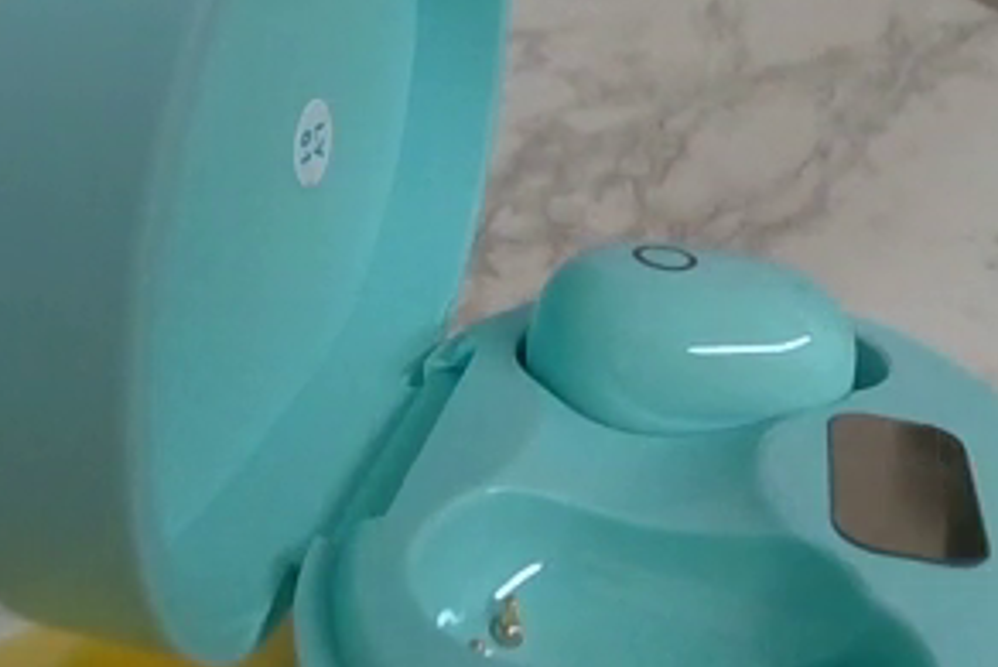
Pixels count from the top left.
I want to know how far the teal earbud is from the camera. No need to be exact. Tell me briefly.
The distance from the camera to the teal earbud is 3in.
